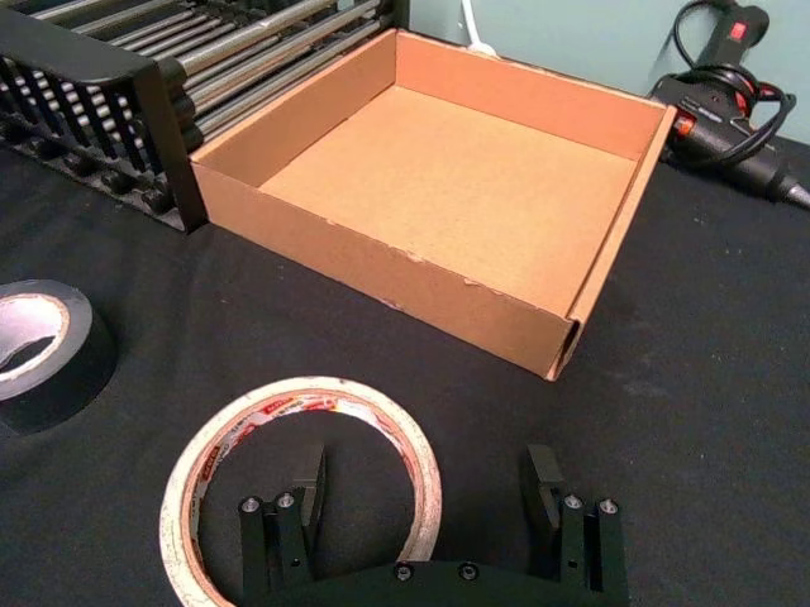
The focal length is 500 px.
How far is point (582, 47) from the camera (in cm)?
39.5
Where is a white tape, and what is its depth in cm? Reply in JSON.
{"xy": [305, 398], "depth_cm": 19.7}
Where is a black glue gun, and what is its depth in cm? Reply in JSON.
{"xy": [728, 114], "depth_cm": 29.7}
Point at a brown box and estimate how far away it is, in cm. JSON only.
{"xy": [381, 271], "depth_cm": 22.0}
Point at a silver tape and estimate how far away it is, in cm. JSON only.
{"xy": [70, 367], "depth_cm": 18.2}
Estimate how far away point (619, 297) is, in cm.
24.4
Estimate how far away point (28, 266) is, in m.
0.245
